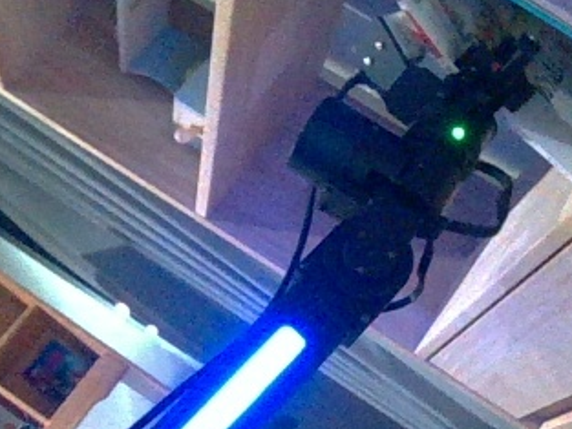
Prompt: From the camera, how far is the spot at (273,50)?
a: 37.6 centimetres b: 8.6 centimetres c: 78.7 centimetres d: 18.0 centimetres
Response: c

Prompt: Is the spot at (289,309) nearer than 76 centimetres to the camera or not?
a: No b: Yes
Response: b

Prompt: Can you tell how far the spot at (450,95) is from the camera?
a: 53.0 centimetres b: 80.3 centimetres
Response: a

Prompt: In three-dimensional space, how far apart are the spot at (273,50) and the spot at (525,103)?
a: 14.4 centimetres b: 31.0 centimetres c: 66.7 centimetres
Response: b

Prompt: Which one is closer to the lens, the spot at (525,103) or the spot at (481,378), in this image?
a: the spot at (481,378) b: the spot at (525,103)
Response: b

Prompt: The spot at (337,181) and the spot at (481,378): distance?
a: 27.0 centimetres b: 47.1 centimetres
Response: b

Prompt: Work out how far the spot at (468,90) is from the camera's viewpoint.
a: 52.8 centimetres b: 33.0 centimetres c: 84.3 centimetres
Response: a

Prompt: How far back from the lens is the spot at (337,181)?
a: 51.6 centimetres b: 24.0 centimetres c: 35.2 centimetres
Response: a

